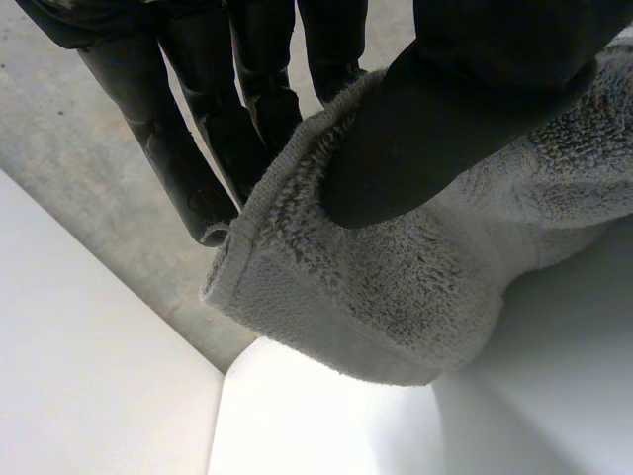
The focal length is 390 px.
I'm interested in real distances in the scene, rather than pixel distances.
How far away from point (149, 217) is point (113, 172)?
0.087 meters

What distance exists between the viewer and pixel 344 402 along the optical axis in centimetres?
36.8

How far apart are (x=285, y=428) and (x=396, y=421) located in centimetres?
15.3

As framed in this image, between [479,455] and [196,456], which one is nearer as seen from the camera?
[479,455]

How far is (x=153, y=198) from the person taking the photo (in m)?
0.619

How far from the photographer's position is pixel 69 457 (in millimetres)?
343

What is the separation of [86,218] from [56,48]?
24.9 cm

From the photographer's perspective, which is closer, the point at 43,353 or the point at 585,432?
the point at 585,432

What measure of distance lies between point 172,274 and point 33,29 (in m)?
0.407

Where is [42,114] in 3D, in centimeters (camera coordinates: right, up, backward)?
(-41.0, 18.9, -57.3)

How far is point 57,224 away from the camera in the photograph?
597 millimetres

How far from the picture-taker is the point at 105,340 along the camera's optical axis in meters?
0.490

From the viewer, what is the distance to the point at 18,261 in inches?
18.68

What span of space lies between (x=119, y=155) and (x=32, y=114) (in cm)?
13.2

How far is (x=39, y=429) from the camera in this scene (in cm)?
34.0

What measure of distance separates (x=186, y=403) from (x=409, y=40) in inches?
25.50

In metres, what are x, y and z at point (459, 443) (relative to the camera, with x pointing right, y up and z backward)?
(0.091, -0.131, -0.248)

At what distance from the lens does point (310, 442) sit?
36.0cm

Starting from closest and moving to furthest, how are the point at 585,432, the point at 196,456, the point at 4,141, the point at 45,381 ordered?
1. the point at 585,432
2. the point at 45,381
3. the point at 196,456
4. the point at 4,141

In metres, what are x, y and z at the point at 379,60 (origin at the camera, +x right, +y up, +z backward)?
(0.100, 0.292, -0.626)

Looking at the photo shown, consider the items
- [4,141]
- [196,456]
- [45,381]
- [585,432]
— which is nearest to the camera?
[585,432]

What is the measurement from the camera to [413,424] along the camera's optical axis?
0.287 metres

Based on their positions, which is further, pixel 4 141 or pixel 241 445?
pixel 4 141
